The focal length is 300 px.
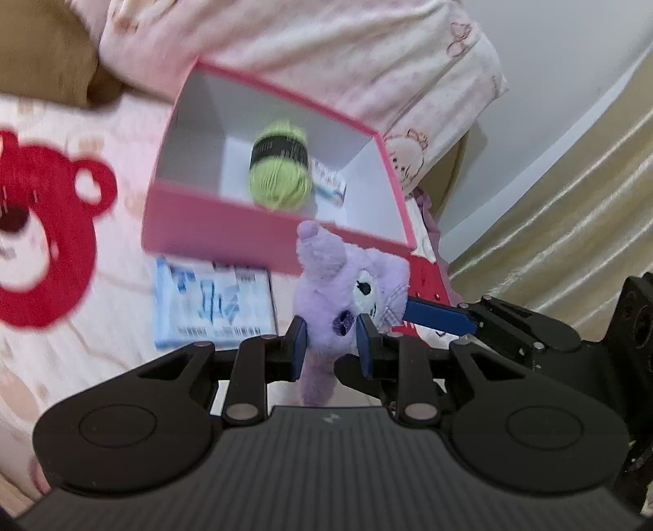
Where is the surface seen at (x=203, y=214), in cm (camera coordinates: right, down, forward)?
(-9.8, -3.0, 22.3)

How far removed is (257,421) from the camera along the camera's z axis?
5.8cm

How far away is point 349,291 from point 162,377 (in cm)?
9.8

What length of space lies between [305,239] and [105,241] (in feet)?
0.739

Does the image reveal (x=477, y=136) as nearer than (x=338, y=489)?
No

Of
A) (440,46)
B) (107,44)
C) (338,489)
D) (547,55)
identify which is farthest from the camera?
(547,55)

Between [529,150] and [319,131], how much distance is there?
74.1cm

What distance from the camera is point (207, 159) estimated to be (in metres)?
0.356

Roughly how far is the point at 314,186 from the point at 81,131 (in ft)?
1.091

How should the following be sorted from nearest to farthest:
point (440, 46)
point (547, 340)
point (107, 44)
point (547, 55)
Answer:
point (547, 340)
point (107, 44)
point (440, 46)
point (547, 55)

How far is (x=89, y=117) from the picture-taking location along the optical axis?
0.267 meters

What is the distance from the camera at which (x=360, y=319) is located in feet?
0.445

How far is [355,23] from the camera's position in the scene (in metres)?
0.325

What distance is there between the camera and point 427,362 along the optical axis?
0.269ft

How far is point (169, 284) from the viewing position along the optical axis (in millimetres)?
246

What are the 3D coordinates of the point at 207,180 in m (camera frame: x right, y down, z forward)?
(-0.146, -0.088, 0.342)

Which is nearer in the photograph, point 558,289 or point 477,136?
point 558,289

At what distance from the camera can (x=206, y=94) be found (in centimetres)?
31.7

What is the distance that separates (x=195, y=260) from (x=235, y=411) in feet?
0.834

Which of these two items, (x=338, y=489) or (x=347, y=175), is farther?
(x=347, y=175)

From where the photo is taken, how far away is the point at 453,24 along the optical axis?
345 millimetres

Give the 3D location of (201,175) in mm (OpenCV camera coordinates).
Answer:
(-153, -94, 339)

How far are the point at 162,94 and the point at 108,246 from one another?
0.228m
